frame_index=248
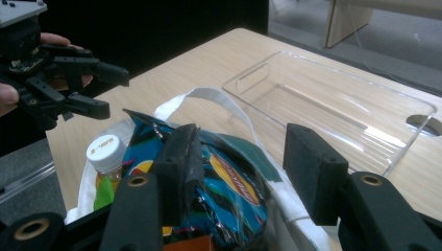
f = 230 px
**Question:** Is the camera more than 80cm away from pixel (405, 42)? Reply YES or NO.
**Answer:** YES

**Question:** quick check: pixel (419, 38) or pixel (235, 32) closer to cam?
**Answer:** pixel (235, 32)

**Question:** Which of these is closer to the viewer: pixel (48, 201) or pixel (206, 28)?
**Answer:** pixel (48, 201)

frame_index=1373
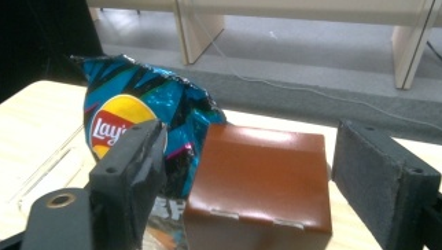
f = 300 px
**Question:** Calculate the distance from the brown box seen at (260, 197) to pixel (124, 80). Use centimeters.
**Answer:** about 13cm

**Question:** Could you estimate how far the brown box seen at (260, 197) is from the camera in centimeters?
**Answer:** about 11cm

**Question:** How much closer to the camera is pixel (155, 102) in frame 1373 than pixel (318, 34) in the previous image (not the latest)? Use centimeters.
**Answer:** 170cm

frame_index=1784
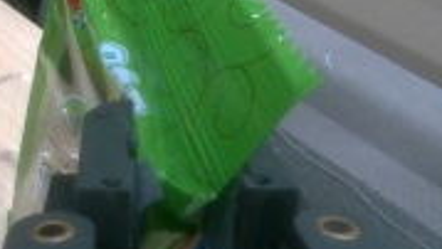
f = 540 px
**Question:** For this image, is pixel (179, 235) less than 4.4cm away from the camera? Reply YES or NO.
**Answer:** NO

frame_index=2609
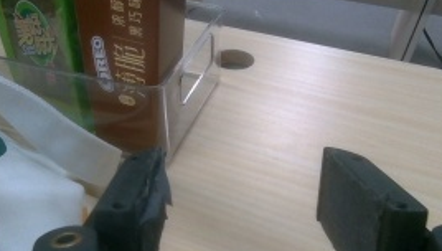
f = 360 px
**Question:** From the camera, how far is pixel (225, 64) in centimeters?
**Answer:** about 43cm

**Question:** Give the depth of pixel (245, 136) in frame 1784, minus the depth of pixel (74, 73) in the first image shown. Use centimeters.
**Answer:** -20cm

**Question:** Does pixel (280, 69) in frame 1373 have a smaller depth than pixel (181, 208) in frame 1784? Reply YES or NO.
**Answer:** NO

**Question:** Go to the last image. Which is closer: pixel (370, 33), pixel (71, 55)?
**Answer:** pixel (71, 55)

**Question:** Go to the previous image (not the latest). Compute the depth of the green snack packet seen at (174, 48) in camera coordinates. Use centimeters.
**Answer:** about 10cm

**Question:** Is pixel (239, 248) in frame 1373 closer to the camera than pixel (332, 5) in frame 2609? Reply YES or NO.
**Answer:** YES

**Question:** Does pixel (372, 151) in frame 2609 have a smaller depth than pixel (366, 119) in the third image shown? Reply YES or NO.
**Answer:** YES

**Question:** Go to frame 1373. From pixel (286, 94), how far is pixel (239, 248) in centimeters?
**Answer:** about 150cm

